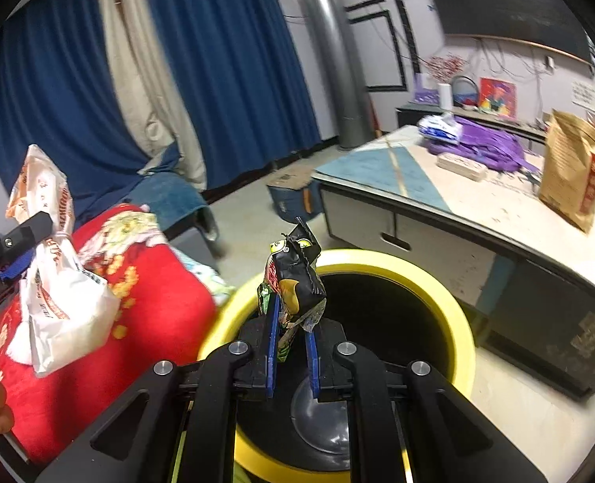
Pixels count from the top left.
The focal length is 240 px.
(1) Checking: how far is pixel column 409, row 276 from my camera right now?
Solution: 25.5 cm
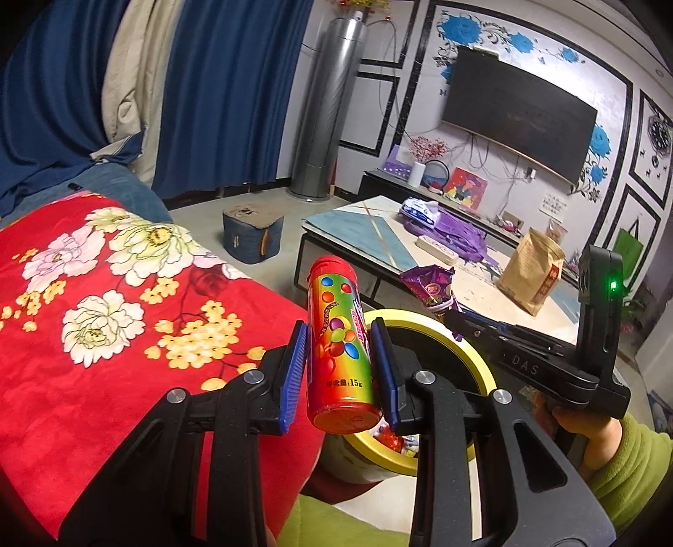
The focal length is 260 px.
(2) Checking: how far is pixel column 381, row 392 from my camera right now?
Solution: 8.2 cm
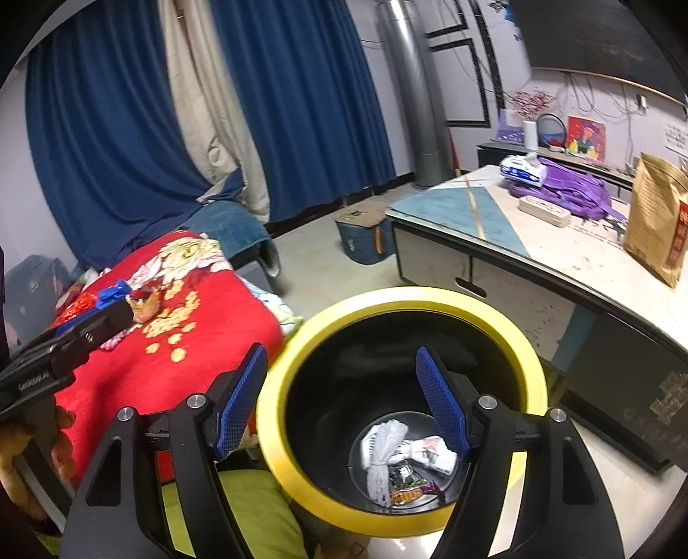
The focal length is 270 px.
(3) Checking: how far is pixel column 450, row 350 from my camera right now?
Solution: 30.6 cm
